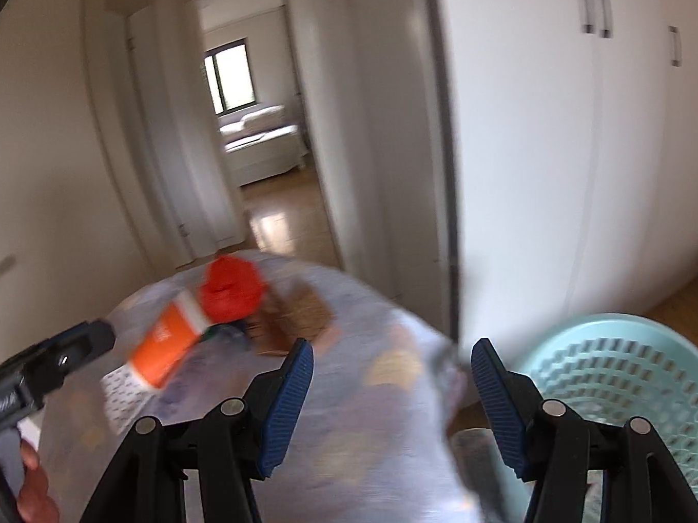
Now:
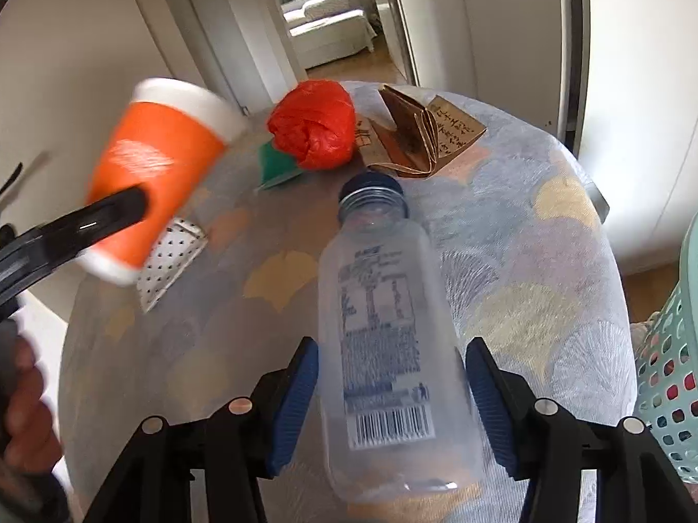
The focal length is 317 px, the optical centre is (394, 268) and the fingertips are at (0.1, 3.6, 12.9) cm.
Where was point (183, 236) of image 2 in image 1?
[138, 381]
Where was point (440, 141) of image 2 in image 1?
[306, 328]
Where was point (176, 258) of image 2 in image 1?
[134, 396]
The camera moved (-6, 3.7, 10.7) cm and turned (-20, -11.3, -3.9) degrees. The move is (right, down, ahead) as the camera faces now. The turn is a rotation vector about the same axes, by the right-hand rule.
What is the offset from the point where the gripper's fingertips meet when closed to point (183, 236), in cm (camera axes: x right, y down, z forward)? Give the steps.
Same point in image 1: (138, 381)
Lens distortion: too large to triangulate
Estimated depth ≈ 22.6 cm
Right of the camera ≈ -17.9 cm
Down from the camera ≈ -2.7 cm
From the fingertips = (right, down, depth) − fingertips = (-17.9, -2.7, 22.6) − (0.1, 3.6, 12.9) = (-18.0, -6.3, 9.7) cm
Between the fingers? no
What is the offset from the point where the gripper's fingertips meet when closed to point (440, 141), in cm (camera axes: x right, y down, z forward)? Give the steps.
Same point in image 1: (306, 328)
Lens distortion: too large to triangulate
Estimated depth ≈ 19.3 cm
Right of the camera ≈ 3.0 cm
Down from the camera ≈ -8.3 cm
From the fingertips = (right, down, depth) − fingertips = (3.0, -8.3, 19.3) − (0.1, 3.6, 12.9) = (2.9, -11.9, 6.4) cm
Between the fingers? no
